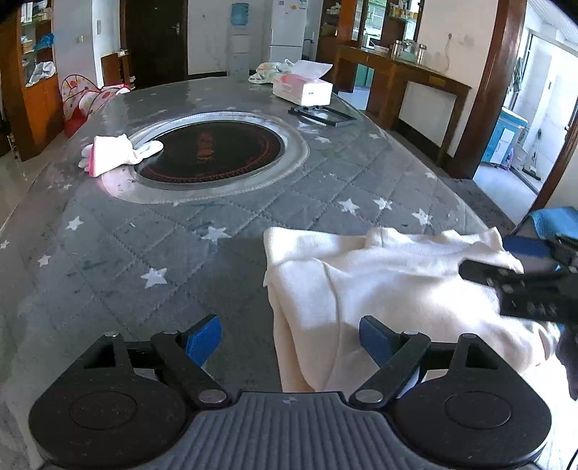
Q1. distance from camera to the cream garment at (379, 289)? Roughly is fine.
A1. 18 cm

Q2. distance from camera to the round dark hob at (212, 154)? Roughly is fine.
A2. 35 cm

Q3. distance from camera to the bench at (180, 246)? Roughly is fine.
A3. 22 cm

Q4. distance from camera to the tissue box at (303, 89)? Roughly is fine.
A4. 48 cm

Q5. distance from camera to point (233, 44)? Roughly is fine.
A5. 297 cm

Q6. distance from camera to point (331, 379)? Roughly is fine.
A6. 14 cm

